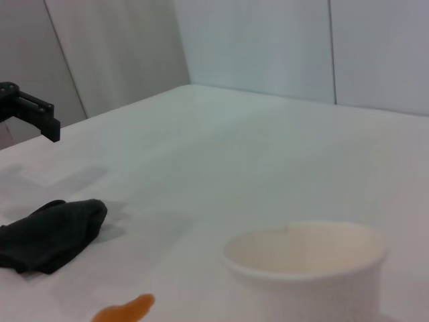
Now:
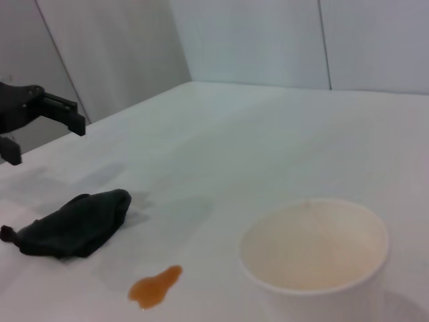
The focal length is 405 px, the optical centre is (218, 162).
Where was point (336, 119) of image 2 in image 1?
[340, 137]
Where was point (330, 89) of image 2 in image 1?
[335, 104]
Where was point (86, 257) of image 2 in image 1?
[51, 273]
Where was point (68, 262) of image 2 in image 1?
[30, 278]
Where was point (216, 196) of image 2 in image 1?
[202, 214]
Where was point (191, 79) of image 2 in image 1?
[190, 82]
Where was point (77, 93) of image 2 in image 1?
[76, 86]
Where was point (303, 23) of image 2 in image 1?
[311, 31]
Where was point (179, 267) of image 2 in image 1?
[151, 296]
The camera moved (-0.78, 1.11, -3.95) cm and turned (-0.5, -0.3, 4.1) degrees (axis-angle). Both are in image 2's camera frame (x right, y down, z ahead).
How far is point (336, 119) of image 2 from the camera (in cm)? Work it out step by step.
In image 1: (340, 137)
Lens distortion: small
With the camera's turn undone = (340, 137) rotated by (0.5, 0.3, -4.1) degrees = (340, 125)
Parallax in y = 125 - 119 = 6 px, too small to triangulate
Estimated depth ~ 50.8 cm
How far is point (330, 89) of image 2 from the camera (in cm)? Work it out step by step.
In image 1: (335, 104)
Lens distortion: small
With the camera's turn undone = (335, 104) rotated by (0.5, 0.3, -4.1) degrees = (333, 92)
Parallax in x = 333 - 330 = 3 px, too small to triangulate
Estimated depth ~ 60.1 cm
